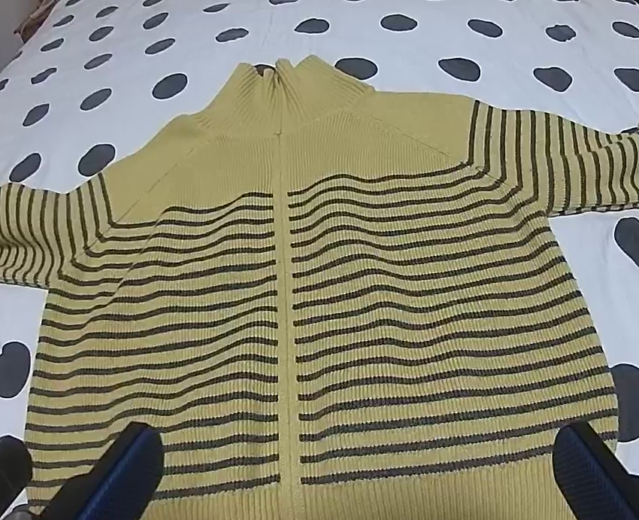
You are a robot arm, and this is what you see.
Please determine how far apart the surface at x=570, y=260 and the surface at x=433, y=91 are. The surface at x=570, y=260 and the surface at x=433, y=91 are 29 centimeters apart.
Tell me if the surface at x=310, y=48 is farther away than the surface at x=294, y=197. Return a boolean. true
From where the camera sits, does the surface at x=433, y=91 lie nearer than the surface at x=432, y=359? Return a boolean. false
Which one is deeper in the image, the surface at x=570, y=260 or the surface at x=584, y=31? Of the pair the surface at x=584, y=31 and the surface at x=570, y=260, the one farther out is the surface at x=584, y=31.
